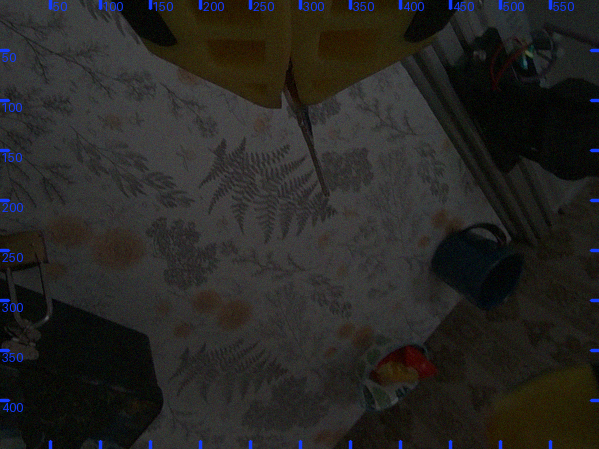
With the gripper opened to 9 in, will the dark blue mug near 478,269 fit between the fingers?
Yes.

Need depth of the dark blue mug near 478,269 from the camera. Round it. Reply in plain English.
Roughly 18 in.

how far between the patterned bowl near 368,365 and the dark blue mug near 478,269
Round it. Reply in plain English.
Estimated: 8 in.

